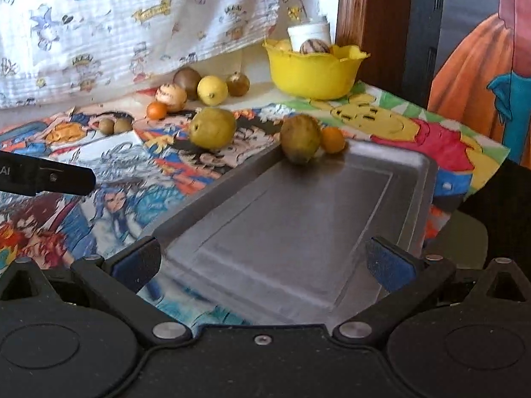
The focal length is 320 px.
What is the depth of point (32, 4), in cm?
33.5
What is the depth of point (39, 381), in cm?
3.3
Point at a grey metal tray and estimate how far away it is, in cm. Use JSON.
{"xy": [302, 210], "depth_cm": 29.5}
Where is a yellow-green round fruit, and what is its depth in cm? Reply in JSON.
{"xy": [213, 128], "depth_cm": 37.2}
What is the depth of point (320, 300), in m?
0.198
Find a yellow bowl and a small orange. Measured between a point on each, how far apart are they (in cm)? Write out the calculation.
Yellow bowl: pixel (315, 74), depth ≈ 54.3 cm
Small orange: pixel (333, 140), depth ≈ 38.5 cm
Gap across the image ≈ 13.0 cm
Depth gap = 54.3 - 38.5 = 15.8 cm
Distance = √(gap across the image² + depth gap²) = √(13.0² + 15.8²) = 20.5 cm
